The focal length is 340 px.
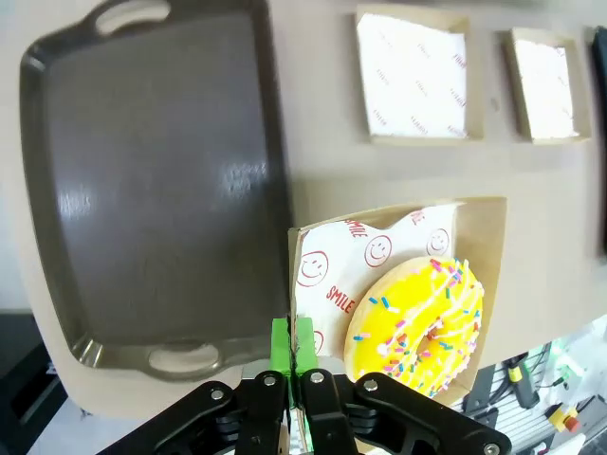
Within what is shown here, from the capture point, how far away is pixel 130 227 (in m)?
0.328

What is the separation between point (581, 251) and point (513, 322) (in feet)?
0.533

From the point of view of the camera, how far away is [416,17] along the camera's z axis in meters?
0.299

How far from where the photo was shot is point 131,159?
0.315m

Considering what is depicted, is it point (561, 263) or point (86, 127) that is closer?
point (86, 127)

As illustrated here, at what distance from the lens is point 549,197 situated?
0.374 meters

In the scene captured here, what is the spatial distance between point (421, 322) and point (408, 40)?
30.0 cm

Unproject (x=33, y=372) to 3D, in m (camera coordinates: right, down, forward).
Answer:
(-0.859, 0.447, 0.784)

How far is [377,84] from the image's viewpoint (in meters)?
0.326

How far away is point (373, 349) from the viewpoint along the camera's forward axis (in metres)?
0.153

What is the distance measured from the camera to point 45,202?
0.308 metres

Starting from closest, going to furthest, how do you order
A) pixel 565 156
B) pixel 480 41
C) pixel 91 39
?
1. pixel 91 39
2. pixel 480 41
3. pixel 565 156

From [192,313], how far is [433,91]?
0.357 m

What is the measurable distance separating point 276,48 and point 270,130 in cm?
8.7

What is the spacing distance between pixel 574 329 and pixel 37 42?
0.852 metres

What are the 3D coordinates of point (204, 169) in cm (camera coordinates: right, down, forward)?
(-9.7, -6.2, 32.4)

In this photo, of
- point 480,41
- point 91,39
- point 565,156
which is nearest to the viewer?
point 91,39

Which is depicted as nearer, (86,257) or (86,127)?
(86,127)

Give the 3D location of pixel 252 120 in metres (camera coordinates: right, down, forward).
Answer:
(-0.049, -0.108, 0.319)

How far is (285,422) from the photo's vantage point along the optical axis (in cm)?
8.4

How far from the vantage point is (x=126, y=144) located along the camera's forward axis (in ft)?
1.020

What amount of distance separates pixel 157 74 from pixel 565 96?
1.685 ft

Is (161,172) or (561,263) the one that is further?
(561,263)
